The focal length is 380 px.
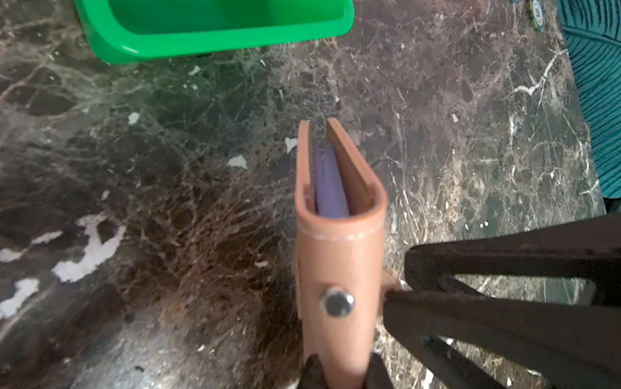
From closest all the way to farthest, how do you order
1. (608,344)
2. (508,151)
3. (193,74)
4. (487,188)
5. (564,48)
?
(608,344) < (193,74) < (487,188) < (508,151) < (564,48)

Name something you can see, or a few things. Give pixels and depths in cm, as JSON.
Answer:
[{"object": "tan card holder", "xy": [342, 276], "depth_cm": 7.6}]

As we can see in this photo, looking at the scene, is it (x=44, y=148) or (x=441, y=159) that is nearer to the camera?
(x=44, y=148)

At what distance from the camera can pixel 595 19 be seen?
0.484m

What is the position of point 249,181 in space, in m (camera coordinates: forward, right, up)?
(0.161, -0.025, 0.006)

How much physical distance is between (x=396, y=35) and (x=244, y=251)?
0.158 m

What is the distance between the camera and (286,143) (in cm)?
17.4

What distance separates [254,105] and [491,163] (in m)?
0.216

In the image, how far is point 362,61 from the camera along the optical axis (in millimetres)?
210

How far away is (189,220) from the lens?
0.145 m

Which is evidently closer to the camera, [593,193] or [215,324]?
[215,324]

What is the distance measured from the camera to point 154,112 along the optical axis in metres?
0.140

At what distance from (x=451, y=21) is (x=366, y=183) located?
242 millimetres

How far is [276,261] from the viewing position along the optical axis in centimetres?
16.7

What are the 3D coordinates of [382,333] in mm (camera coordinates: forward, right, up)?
(205, 38, -66)

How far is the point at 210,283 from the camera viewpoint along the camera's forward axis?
0.149 meters

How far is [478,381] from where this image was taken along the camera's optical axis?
121mm
